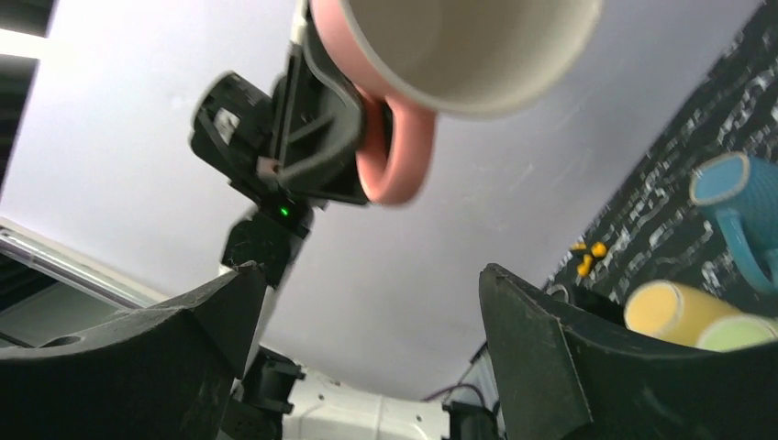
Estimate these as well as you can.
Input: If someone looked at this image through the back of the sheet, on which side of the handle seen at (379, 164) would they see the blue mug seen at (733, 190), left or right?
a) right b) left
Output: b) left
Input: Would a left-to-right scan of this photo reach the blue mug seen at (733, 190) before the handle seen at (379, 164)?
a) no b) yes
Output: a) no
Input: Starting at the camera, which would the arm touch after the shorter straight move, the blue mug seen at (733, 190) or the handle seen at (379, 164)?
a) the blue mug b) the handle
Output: b) the handle
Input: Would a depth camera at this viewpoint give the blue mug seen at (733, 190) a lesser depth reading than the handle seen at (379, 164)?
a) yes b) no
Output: b) no
